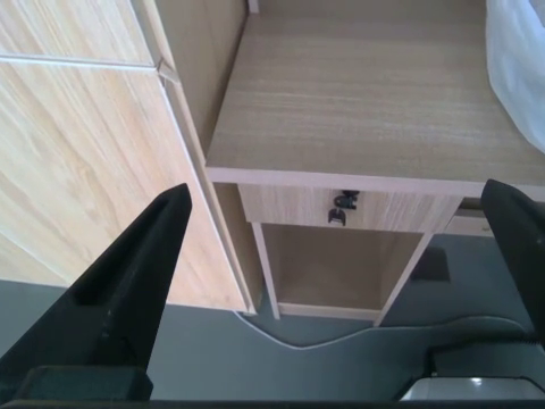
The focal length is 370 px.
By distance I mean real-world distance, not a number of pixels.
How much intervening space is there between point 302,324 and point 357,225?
58.1 cm

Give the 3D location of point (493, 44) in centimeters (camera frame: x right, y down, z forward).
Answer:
(28.1, -20.4, 46.8)

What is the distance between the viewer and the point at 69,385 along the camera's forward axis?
0.216 ft

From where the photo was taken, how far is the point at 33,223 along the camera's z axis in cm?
70.0

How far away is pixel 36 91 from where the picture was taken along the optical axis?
41.8 cm

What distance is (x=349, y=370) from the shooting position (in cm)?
95.4

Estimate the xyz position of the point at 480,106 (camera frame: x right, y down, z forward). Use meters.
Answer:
(0.267, -0.126, 0.471)

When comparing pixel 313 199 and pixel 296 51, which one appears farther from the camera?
pixel 296 51

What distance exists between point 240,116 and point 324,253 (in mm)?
600

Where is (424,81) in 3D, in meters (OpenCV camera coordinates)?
(0.204, -0.166, 0.502)

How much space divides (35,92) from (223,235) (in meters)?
0.327

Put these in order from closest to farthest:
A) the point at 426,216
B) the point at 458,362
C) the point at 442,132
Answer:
the point at 442,132 → the point at 426,216 → the point at 458,362

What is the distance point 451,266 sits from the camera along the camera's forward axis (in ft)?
3.578

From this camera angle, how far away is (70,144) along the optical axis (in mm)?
489

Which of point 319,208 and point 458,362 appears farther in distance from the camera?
point 458,362

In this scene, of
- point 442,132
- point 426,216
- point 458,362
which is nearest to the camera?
point 442,132

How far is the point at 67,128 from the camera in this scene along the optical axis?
46.4 cm

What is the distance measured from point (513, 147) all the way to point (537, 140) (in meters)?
0.031

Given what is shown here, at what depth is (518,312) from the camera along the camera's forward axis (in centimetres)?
101.1

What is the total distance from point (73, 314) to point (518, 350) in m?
1.169

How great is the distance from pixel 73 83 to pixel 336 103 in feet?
0.972

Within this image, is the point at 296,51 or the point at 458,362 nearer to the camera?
the point at 296,51

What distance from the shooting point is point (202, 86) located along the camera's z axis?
468 millimetres
